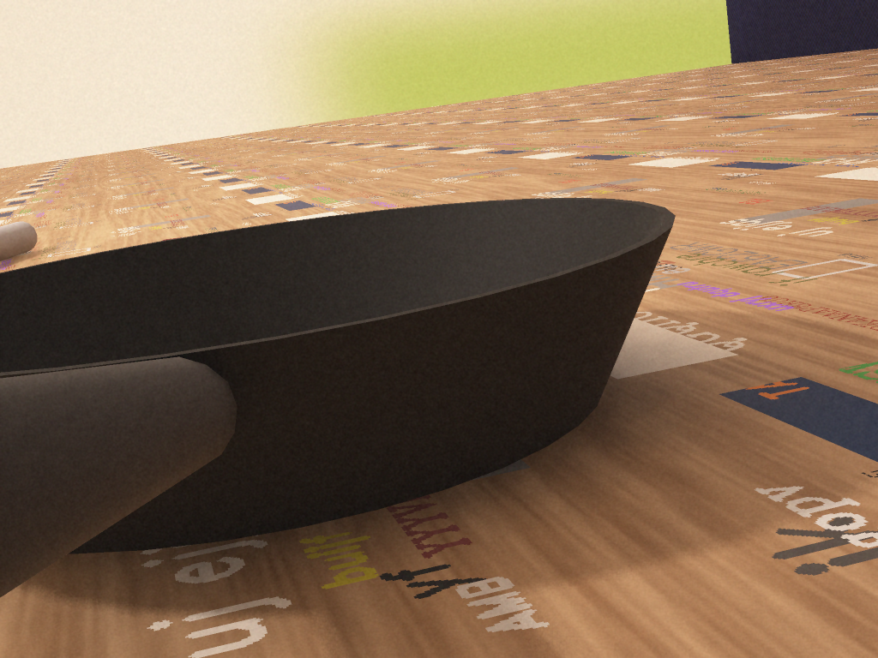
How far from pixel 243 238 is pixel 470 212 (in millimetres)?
86

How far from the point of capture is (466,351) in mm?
256

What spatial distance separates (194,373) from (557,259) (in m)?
0.205

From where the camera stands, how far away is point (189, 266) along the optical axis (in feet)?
1.496

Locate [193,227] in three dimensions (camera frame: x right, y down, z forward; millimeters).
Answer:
(-201, -83, 1031)

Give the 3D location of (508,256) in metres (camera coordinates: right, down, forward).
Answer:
(0.023, -0.024, 0.424)

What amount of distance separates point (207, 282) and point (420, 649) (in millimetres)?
275

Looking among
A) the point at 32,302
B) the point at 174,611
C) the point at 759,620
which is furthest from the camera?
the point at 32,302

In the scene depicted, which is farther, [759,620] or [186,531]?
[186,531]

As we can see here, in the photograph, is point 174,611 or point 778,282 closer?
point 174,611

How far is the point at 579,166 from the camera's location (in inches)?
43.47

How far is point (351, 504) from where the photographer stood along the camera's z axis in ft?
0.876

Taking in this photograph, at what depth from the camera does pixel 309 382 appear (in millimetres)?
243

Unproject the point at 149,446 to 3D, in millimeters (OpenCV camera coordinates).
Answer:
(-37, 15, 161)

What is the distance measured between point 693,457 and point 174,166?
7.441 feet

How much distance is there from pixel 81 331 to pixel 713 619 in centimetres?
28.9

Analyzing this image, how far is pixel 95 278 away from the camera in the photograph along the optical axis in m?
0.442

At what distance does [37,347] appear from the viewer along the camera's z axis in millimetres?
418

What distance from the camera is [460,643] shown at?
20.1 centimetres

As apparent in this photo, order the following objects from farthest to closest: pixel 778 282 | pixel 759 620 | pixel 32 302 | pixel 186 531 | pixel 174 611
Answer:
pixel 778 282 > pixel 32 302 > pixel 186 531 > pixel 174 611 > pixel 759 620

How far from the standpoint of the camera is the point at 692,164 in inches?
38.24
